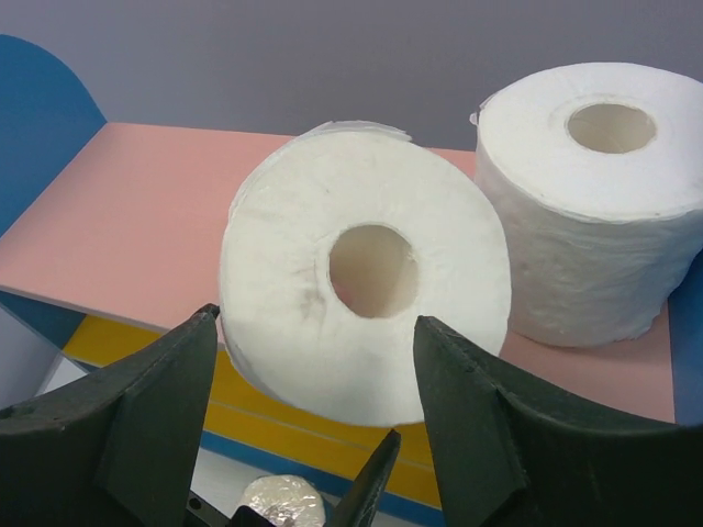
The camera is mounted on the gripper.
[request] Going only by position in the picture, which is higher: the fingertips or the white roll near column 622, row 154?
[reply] In the picture, the white roll near column 622, row 154 appears higher than the fingertips.
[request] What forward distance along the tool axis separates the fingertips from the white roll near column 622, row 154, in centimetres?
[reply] 8.1 centimetres more.
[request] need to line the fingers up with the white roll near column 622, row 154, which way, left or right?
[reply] It's right for the white roll near column 622, row 154.
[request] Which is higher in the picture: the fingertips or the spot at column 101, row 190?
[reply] In the picture, the spot at column 101, row 190 appears higher than the fingertips.
